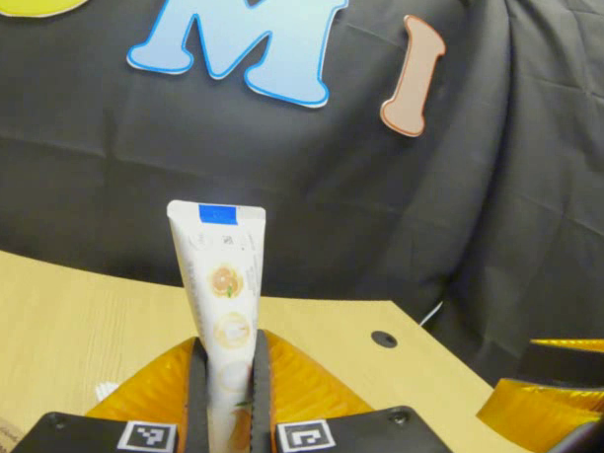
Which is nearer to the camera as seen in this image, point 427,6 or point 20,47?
point 20,47

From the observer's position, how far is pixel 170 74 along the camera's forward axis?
481 millimetres

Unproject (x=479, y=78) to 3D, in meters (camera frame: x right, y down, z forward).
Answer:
(0.571, -0.470, 0.745)

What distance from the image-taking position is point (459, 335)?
0.783 meters

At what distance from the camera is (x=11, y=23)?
282mm

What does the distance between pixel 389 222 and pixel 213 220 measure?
713 mm

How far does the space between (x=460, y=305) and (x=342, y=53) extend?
0.810 m

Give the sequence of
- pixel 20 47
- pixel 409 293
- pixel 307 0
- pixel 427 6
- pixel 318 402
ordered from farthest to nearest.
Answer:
pixel 409 293 → pixel 427 6 → pixel 307 0 → pixel 20 47 → pixel 318 402

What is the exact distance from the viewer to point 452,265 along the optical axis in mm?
943

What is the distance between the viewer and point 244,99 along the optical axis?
0.549m

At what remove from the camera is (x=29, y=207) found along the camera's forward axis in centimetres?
44.9

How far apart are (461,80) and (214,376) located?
3.095 feet

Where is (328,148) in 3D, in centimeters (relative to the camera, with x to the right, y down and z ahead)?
(6.0, -18.4, 64.7)

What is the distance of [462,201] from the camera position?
861mm

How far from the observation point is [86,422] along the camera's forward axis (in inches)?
2.15

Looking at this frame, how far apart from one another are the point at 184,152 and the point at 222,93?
14.9 centimetres

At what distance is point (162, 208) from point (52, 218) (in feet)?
0.767

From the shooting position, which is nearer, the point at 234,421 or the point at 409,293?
the point at 234,421

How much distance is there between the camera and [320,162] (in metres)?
0.652

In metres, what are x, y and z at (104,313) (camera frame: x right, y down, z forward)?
(-0.280, 0.153, 0.381)

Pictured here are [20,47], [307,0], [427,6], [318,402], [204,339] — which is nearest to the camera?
[318,402]

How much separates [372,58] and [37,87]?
715 mm

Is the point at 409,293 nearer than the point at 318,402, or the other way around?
the point at 318,402
